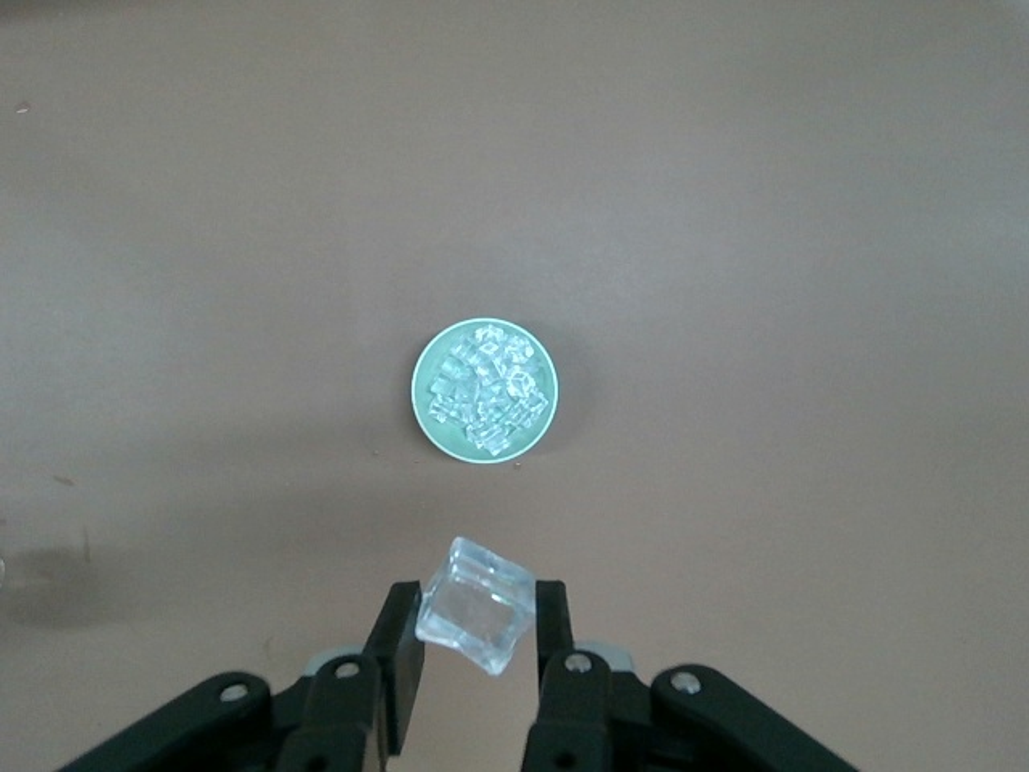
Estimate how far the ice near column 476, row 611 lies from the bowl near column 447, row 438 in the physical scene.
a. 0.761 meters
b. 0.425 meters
b

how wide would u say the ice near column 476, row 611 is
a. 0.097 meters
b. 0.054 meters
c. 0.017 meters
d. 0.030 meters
d

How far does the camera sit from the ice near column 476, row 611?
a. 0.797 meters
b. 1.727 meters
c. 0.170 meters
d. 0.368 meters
c

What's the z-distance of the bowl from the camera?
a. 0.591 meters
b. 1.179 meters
a

